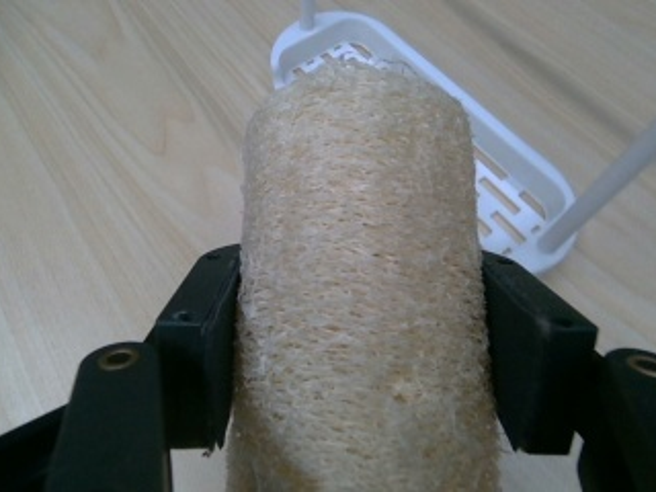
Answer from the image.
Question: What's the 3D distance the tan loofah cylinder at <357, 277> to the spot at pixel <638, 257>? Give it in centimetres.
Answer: About 18.1 centimetres apart.

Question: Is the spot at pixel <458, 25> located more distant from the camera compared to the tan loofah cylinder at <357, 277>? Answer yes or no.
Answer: Yes

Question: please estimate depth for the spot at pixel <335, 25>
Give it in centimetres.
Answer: The camera is 23.3 centimetres from the spot at pixel <335, 25>.

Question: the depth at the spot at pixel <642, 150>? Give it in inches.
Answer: Looks like 4.8 inches.

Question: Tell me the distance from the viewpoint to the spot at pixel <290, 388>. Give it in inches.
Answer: Roughly 2.4 inches.

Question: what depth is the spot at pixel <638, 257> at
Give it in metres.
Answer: Close to 0.193 metres.

